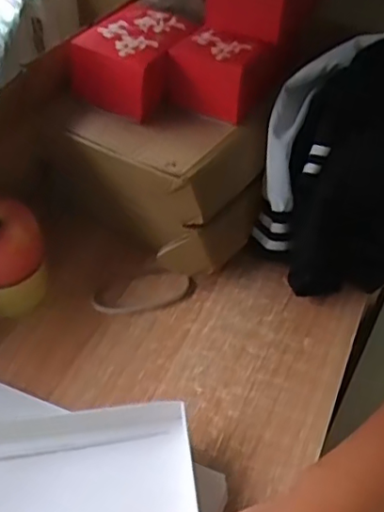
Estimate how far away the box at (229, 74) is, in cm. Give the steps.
Endpoints: (168, 51), (271, 79)
Physical size ~ 12.0 cm
Size in the image = sqrt((271 - 168)**2 + (79 - 51)**2) = 107 px
Focal length ~ 590 px
Distance from the camera = focal length * physical size / size in the image = 590 * 12.0 / 107 = 66.2 cm
